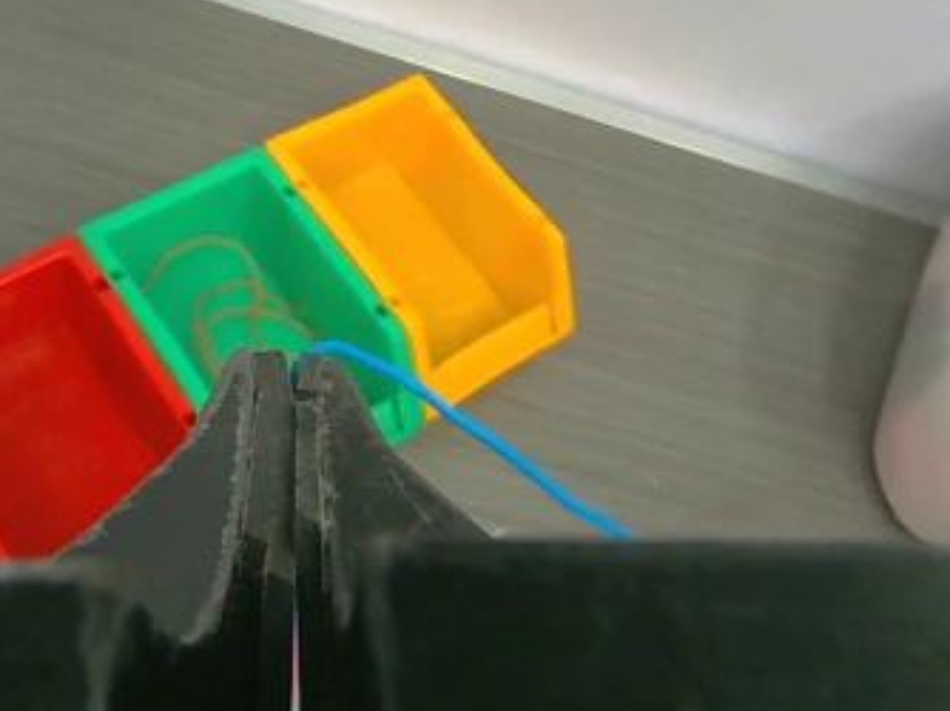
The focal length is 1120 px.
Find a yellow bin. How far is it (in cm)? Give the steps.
Position in the image: (442, 231)
Edge pixels: (355, 104), (526, 355)
Size in pixels = sqrt((526 - 355)**2 + (355 - 104)**2) = 304 px
Actual size ~ 18.1 cm
Depth = focal length * actual size / size in pixels = 1120 * 18.1 / 304 = 66.7 cm
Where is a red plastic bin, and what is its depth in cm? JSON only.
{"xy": [32, 388], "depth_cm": 62.8}
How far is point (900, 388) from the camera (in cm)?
69.1
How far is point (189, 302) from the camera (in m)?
0.667
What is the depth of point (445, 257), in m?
0.724
